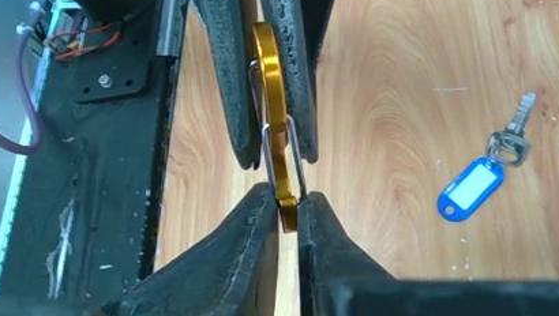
What distance separates point <312, 237> from the camera? Reply in plain English.
Its depth is about 108 mm.
Roughly how far is point <282, 164> from point <48, 282> in the actual scene? Reply in plain English.
353 mm or so.
Point <48, 282> — depth? Reply in plain English.
Depth: 435 mm.
Please report the distance between the lens and point <282, 164>. Reply in plain English.
Approximately 137 mm.
Can you see whether point <379, 161> or point <68, 199> is farther from the camera? Reply in plain English.
Point <68, 199> is more distant.
